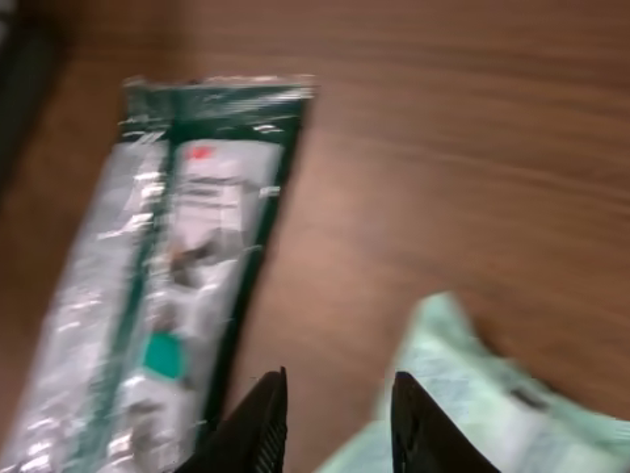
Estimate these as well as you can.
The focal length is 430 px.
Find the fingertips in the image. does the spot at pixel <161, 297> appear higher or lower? In the image, the spot at pixel <161, 297> appears higher than the fingertips.
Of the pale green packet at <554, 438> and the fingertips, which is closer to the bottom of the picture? The pale green packet at <554, 438> is nearer the bottom of the picture than the fingertips.
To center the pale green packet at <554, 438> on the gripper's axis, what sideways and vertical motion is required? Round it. Go 0.07 metres right and 0.05 metres down.
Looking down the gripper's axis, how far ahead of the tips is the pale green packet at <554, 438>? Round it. Looks like 0.03 metres.
